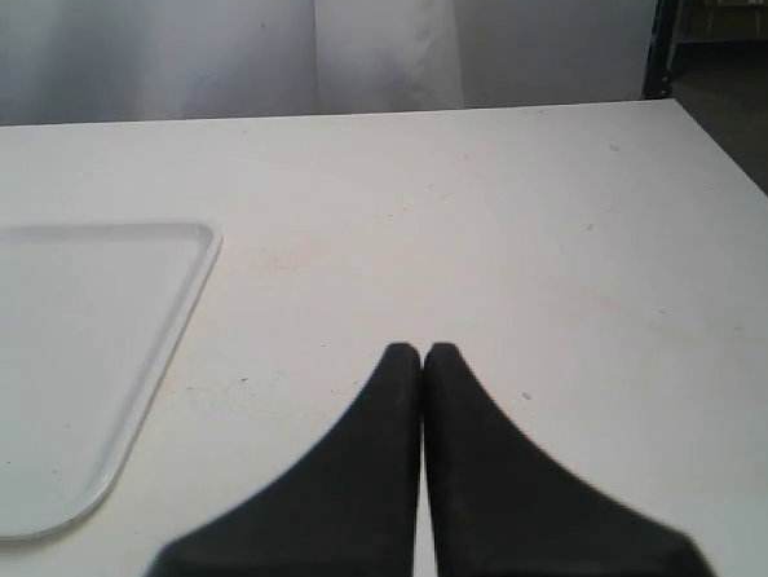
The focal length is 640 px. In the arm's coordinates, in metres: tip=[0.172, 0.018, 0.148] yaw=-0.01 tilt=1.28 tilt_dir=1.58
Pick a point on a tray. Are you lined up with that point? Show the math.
Tray: at (181, 300)
Spot straight below the gripper: below the image
Gap right in the image ≈ -0.157 m
Gap up in the image ≈ 0.242 m
Image right, in the arm's axes = (cos(yaw), sin(yaw)) = (cos(-0.01), sin(-0.01)) = (1.000, -0.010)
Image up, in the arm's axes = (-sin(yaw), cos(yaw)) = (0.010, 1.000)
Move = gap right · image right + gap up · image up = -0.157 · (1.000, -0.010) + 0.242 · (0.010, 1.000) = (-0.155, 0.244) m
New position = tip + move = (0.172, 0.018) + (-0.155, 0.244) = (0.017, 0.262) m
Distance to move = √((-0.155)² + 0.244²) = 0.289 m
Lined up (within 0.02 m)? 0.289 ≥ 0.02, so no
